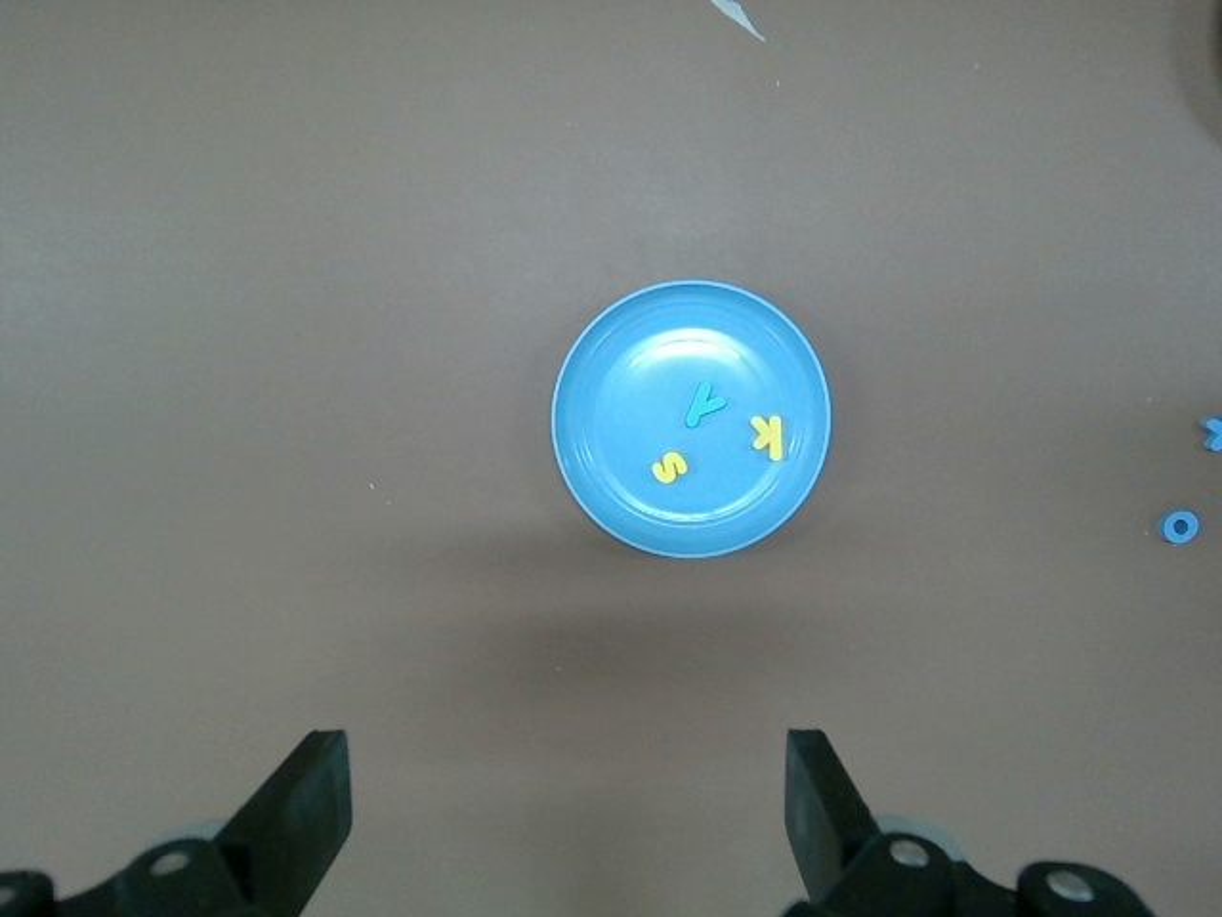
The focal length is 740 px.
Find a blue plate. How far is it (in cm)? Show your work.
Location: (694, 402)
Endpoints: (552, 419), (829, 419)
Size in the image = 829 - 552 = 277 px
True size ≈ 19.6 cm
Depth = focal length * true size / size in the image = 740 * 19.6 / 277 = 52.4 cm
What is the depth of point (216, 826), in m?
0.601
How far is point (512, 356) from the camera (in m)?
0.548
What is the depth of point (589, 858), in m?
0.599
